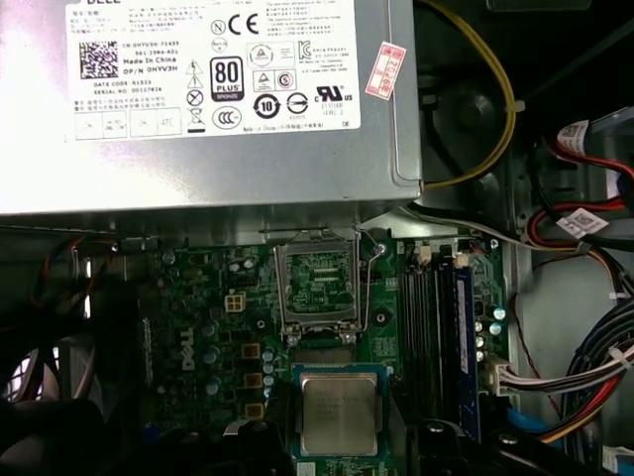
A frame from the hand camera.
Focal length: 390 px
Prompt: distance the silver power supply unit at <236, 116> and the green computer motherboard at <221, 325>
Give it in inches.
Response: 6.6

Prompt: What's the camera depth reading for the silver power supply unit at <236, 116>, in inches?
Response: 4.1

